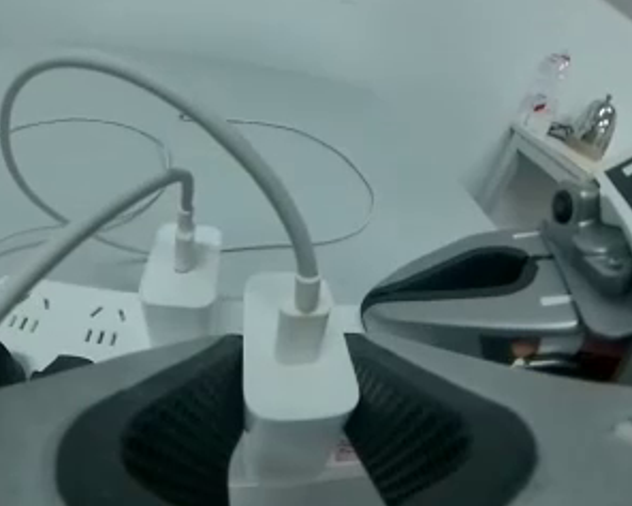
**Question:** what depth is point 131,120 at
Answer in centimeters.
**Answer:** about 37.7 cm

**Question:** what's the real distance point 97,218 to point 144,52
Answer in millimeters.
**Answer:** about 897 mm

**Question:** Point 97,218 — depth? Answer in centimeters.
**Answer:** about 9.5 cm

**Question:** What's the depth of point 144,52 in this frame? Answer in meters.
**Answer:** about 0.698 m

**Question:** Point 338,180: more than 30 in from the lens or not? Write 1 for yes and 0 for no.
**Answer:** 0

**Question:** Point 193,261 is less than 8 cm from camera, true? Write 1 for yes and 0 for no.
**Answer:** 0

